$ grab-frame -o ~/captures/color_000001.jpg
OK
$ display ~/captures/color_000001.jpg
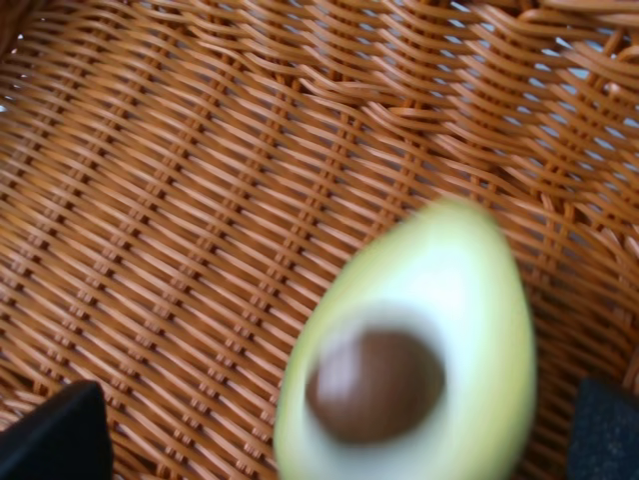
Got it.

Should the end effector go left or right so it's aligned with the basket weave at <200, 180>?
left

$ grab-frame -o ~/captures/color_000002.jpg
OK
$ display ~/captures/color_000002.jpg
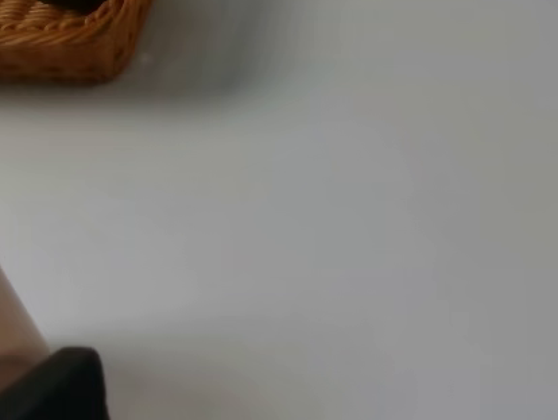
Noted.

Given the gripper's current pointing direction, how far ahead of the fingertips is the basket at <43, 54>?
~377 mm

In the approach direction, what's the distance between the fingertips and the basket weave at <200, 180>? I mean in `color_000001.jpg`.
~93 mm

